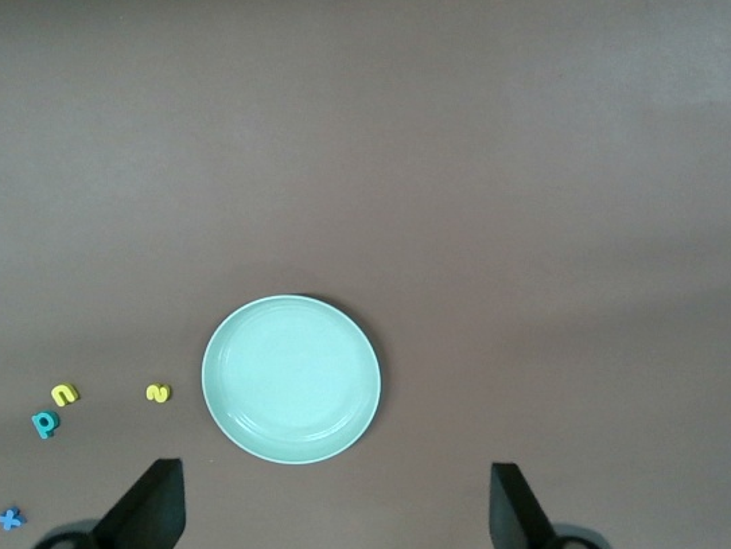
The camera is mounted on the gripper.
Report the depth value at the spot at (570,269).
approximately 55.7cm
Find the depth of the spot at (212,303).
approximately 58.8cm
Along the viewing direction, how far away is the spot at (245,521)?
approximately 63.7cm
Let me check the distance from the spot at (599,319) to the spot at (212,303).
approximately 43.1cm
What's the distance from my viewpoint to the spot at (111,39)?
approximately 54.4cm
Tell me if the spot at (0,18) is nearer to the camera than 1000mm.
yes
